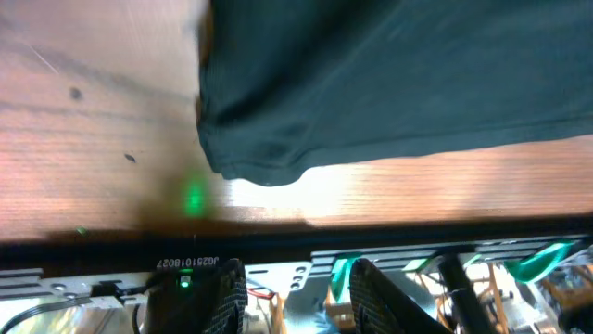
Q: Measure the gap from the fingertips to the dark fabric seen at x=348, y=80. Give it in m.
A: 0.095
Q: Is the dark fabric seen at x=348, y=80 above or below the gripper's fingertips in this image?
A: above
